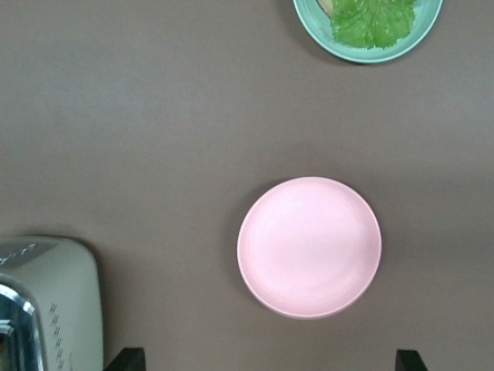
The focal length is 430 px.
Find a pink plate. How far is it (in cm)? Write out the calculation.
Location: (309, 244)
Opposite edges: (238, 247), (381, 247)
Span in the image = 381 - 238 = 143 px
True span ≈ 19.7 cm
Distance from the camera = focal length × true span / span in the image = 430 × 19.7 / 143 = 59.2 cm
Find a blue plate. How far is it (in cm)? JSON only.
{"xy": [314, 19], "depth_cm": 55.5}
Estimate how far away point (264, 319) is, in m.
0.63
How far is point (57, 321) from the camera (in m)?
0.47
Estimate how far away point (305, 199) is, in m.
0.60
